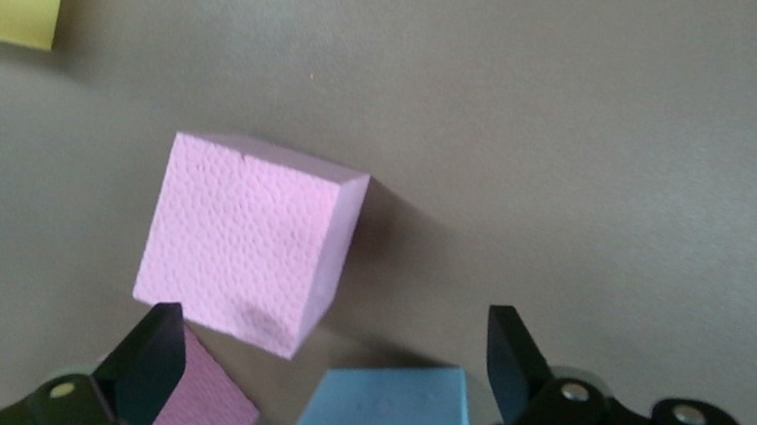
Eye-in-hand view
When the blue block at [383, 413] is moved to the pink block at [251, 239], does it go right or left in the photo?
Answer:
Left
With the blue block at [383, 413] as the fixed target, is the pink block at [251, 239] moved down or up in the image?
Answer:
Down
